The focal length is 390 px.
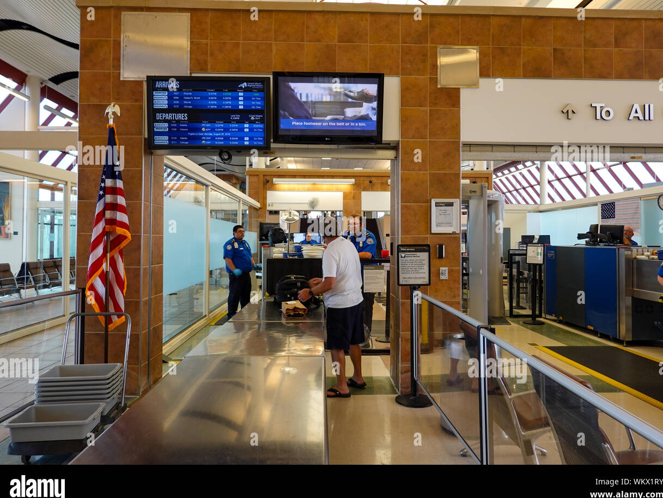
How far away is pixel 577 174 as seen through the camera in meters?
20.6

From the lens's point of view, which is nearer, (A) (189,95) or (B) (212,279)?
(A) (189,95)

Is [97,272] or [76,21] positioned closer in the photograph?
[97,272]

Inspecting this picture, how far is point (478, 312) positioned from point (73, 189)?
26.5ft

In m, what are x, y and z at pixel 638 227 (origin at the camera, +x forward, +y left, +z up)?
(10.81, -8.63, 0.60)

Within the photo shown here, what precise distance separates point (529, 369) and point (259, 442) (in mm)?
1163

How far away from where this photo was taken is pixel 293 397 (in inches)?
69.8

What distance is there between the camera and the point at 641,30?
4.08m

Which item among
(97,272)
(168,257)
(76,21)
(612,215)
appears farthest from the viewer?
(612,215)

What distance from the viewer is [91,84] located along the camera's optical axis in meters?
3.89

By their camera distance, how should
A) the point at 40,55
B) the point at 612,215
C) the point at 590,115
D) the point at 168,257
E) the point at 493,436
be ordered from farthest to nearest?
1. the point at 612,215
2. the point at 40,55
3. the point at 168,257
4. the point at 590,115
5. the point at 493,436

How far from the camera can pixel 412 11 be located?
13.2 feet

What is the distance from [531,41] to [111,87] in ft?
14.2

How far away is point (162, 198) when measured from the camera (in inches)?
170

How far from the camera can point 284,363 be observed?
2.25 meters

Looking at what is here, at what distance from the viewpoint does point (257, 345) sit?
2657 mm

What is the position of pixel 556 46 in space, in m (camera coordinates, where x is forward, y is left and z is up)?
(4.07, -2.37, 2.13)

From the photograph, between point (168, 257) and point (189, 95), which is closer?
point (189, 95)

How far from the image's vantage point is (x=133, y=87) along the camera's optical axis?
3.91 metres

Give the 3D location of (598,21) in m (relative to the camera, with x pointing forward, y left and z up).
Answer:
(4.06, -2.81, 2.39)

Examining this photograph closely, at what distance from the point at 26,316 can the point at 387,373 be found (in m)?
6.32

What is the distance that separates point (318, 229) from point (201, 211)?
6.79 ft

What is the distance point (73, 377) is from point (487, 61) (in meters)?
4.61
